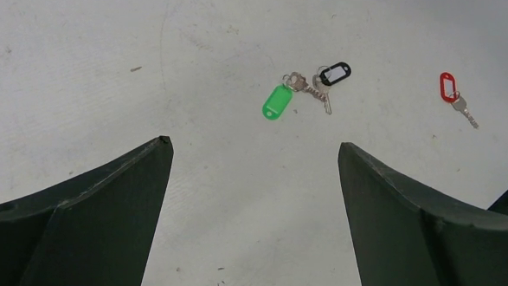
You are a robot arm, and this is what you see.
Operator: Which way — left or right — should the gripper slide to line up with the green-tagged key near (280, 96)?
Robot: right
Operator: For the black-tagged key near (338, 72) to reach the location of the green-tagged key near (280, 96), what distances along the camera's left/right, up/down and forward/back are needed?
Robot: left by 76 mm, down by 32 mm and back by 36 mm
